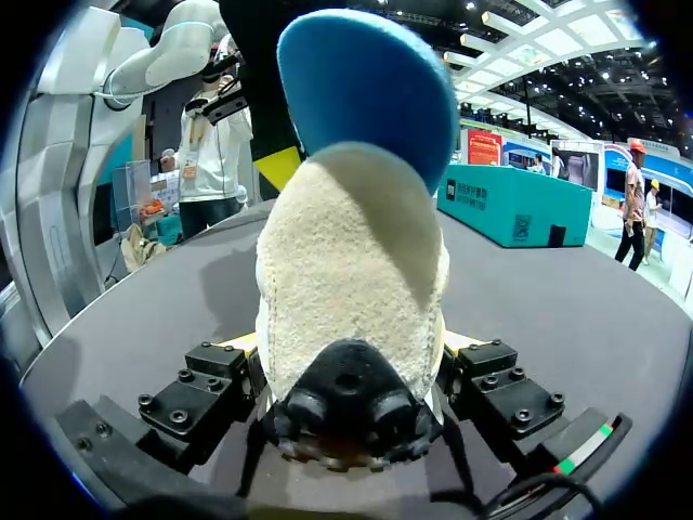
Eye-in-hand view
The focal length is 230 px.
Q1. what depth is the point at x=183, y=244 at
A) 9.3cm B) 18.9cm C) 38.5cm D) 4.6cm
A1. C)

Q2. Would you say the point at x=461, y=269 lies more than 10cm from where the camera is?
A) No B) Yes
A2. B)

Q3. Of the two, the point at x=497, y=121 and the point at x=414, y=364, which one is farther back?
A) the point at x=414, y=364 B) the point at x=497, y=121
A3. B)

